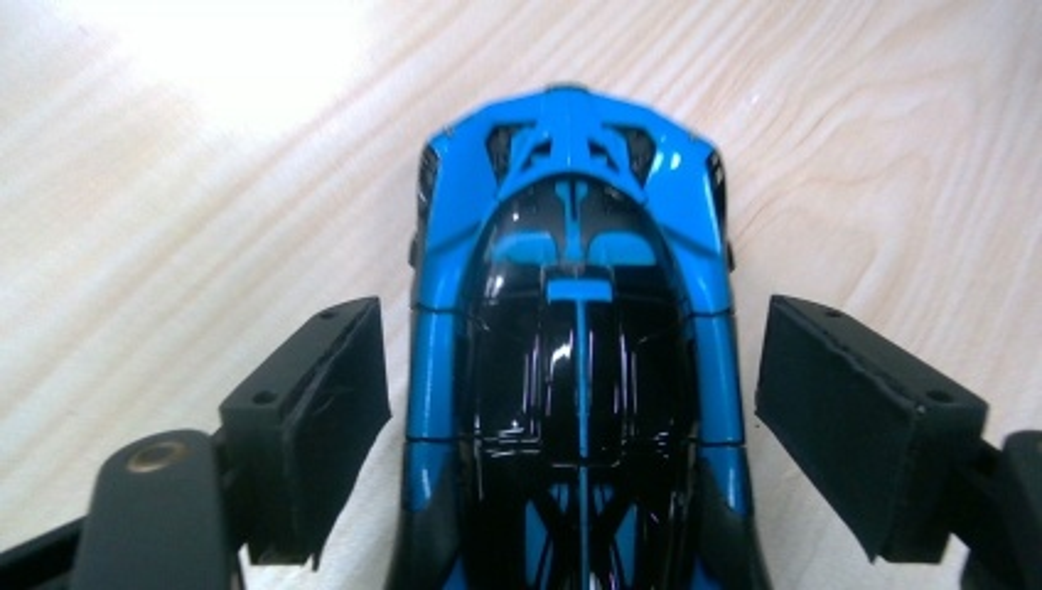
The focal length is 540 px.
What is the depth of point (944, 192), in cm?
14.1
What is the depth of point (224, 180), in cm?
14.3
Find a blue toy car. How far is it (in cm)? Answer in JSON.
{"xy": [576, 483], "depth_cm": 7.9}
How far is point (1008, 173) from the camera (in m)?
0.14
